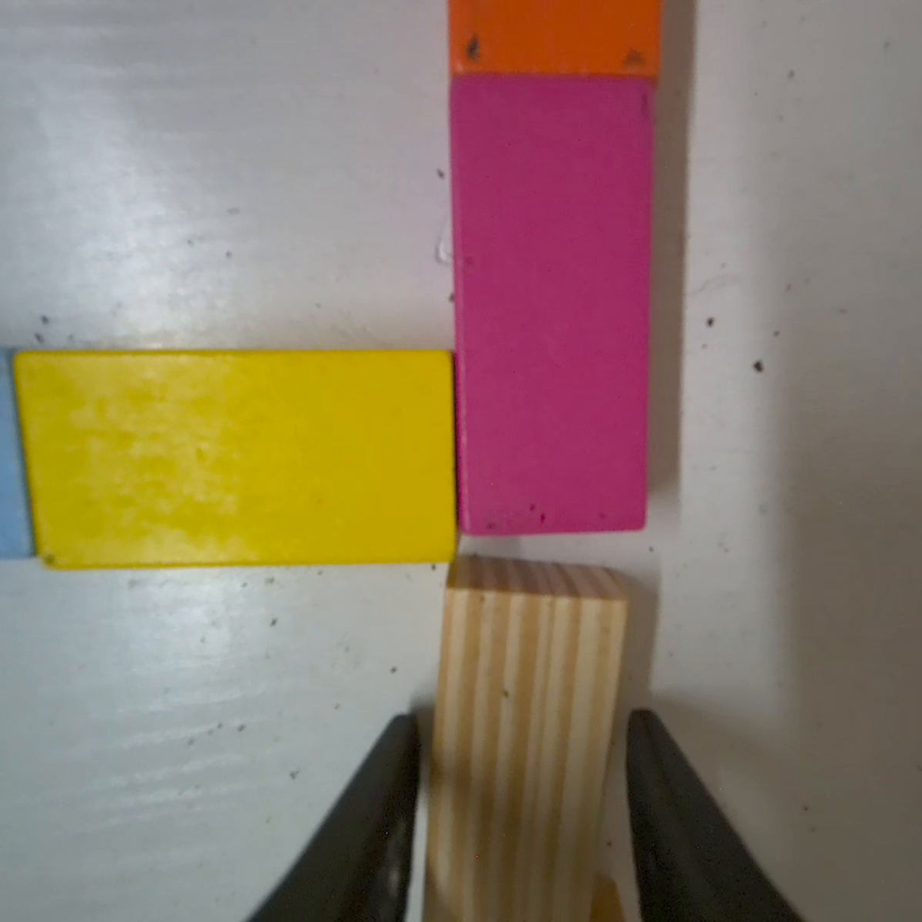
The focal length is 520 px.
the wood block at (528, 639) separation from fingertips: 2.4cm
